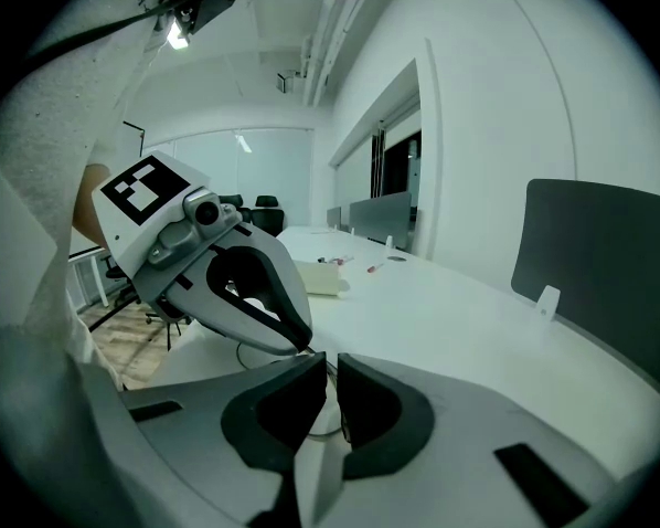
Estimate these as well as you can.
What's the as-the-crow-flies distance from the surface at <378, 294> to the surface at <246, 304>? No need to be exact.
Straight line: 9 inches.

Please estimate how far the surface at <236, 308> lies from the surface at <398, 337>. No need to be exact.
They're about 7 inches apart.

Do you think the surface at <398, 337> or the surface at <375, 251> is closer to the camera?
The nearer one is the surface at <398, 337>.

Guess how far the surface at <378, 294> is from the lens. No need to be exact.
It's 11 inches away.

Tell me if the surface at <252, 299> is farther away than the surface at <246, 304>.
yes

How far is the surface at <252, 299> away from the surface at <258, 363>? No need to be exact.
approx 5 inches

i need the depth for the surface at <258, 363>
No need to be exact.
5 inches.

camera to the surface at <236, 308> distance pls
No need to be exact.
4 inches from the camera.

